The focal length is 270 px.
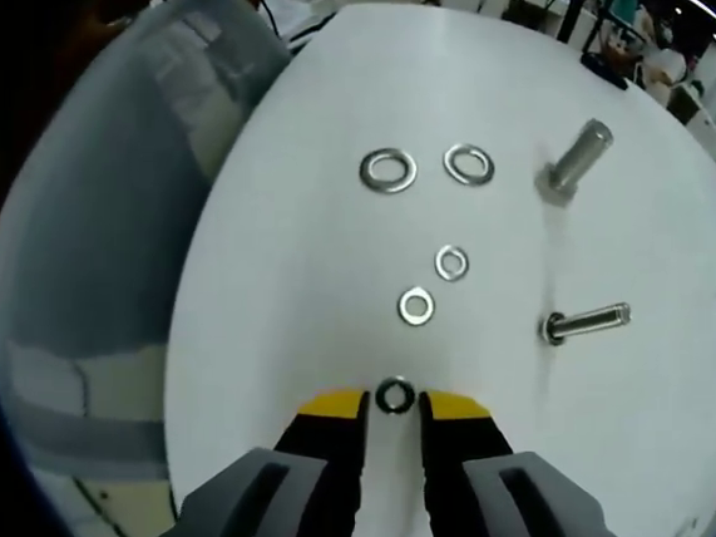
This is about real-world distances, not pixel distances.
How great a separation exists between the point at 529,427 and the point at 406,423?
70 millimetres

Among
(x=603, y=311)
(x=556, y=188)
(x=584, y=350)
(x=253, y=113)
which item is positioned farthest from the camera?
(x=253, y=113)

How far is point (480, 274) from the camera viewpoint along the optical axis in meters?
0.133

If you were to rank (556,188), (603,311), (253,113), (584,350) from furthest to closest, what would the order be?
(253,113) > (556,188) > (584,350) > (603,311)

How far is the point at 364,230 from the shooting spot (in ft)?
0.488

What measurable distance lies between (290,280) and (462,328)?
0.095 meters

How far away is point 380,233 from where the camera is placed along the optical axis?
0.147 metres

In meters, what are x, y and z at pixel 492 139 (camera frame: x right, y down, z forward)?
(0.097, -0.097, 0.163)

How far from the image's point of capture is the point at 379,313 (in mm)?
133

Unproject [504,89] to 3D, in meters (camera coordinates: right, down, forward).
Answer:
(0.135, -0.175, 0.184)

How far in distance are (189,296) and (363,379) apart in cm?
12.1

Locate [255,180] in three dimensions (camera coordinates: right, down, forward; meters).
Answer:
(-0.074, -0.062, 0.171)

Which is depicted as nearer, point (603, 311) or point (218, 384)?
point (603, 311)

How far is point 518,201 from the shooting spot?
0.475 ft

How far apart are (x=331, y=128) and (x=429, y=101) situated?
8.4cm

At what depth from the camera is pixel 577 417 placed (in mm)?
98

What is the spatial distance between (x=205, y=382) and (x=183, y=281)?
6.8cm

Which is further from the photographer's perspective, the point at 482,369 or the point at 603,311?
the point at 482,369

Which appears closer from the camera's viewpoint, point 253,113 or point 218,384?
point 218,384

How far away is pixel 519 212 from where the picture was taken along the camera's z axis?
142 mm

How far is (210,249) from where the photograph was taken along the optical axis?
0.158 meters

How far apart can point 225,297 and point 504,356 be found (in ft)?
0.529

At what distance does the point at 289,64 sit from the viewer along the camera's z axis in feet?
0.748
